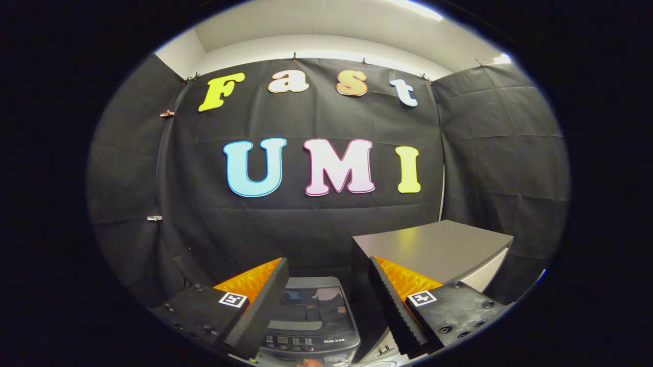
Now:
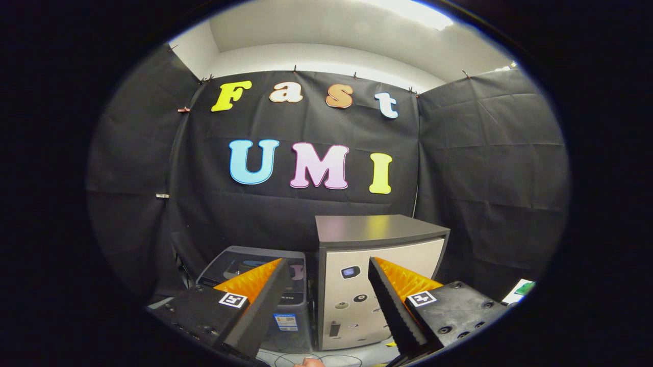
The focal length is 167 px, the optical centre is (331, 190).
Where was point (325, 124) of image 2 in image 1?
[340, 115]
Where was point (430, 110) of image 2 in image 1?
[449, 98]
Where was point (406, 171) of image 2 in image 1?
[433, 164]
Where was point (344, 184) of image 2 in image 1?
[370, 186]
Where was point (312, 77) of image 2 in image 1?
[317, 63]
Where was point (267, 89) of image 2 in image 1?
[263, 80]
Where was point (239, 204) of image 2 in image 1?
[245, 221]
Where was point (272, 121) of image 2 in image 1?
[274, 115]
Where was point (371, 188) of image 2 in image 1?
[400, 188]
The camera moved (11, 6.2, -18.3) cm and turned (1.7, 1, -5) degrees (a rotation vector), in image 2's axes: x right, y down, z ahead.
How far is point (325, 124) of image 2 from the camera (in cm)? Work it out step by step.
Match in image 1: (340, 115)
Lens distortion: too large to triangulate
Depth by eye ≈ 100.7 cm
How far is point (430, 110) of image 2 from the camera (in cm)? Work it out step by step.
Match in image 1: (449, 98)
Lens distortion: too large to triangulate
Depth by eye ≈ 102.0 cm
